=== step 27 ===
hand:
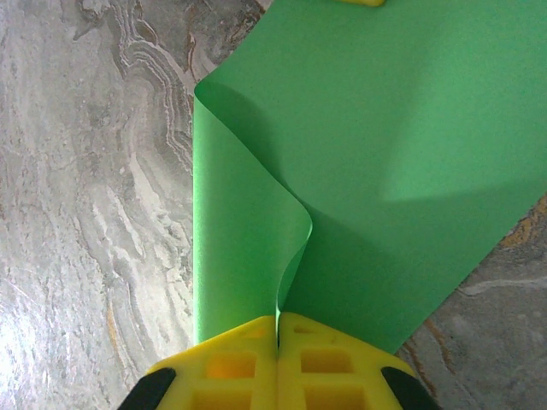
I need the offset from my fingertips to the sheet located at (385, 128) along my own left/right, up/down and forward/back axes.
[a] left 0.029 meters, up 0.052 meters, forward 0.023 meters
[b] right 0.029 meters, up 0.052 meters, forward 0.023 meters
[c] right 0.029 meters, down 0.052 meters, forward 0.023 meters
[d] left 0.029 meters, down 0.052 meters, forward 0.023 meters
b
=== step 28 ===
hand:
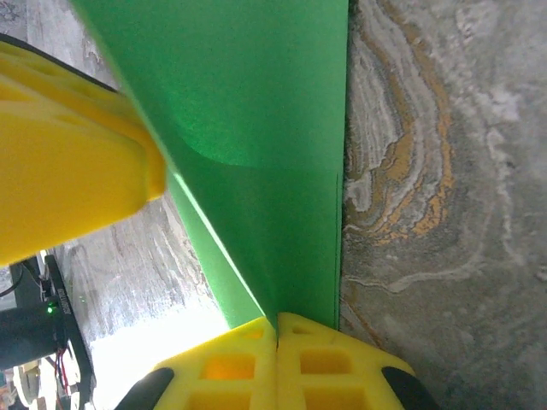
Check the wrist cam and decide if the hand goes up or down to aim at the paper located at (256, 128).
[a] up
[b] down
a
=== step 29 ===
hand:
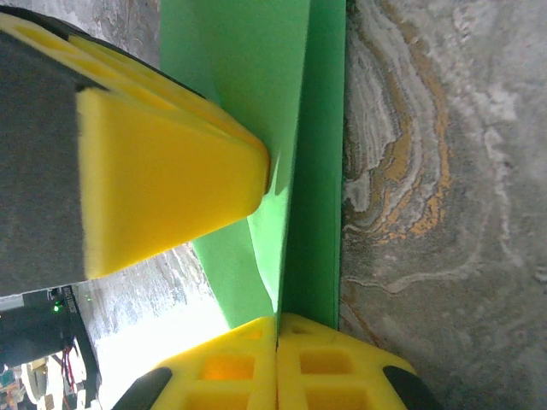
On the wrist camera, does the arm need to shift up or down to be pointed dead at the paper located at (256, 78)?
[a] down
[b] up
b
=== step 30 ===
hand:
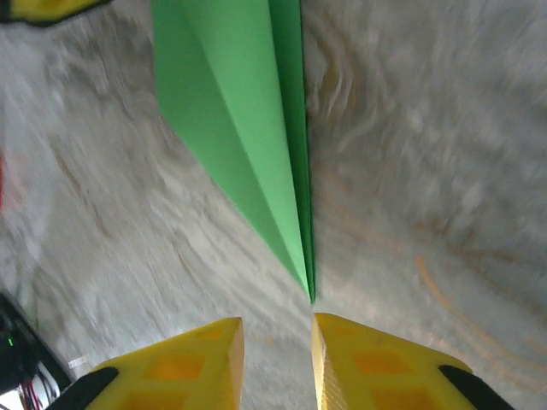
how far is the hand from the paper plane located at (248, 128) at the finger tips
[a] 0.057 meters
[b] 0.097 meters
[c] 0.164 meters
b
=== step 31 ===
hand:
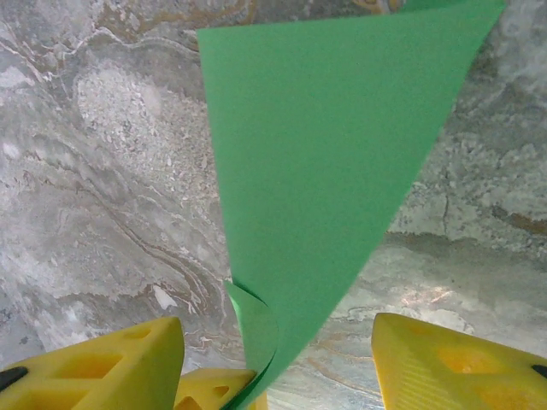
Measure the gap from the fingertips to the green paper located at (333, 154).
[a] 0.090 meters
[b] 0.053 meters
b
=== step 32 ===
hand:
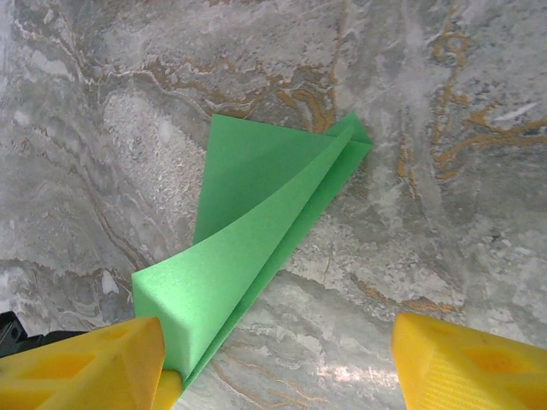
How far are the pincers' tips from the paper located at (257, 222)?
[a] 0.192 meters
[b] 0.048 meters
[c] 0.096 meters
b
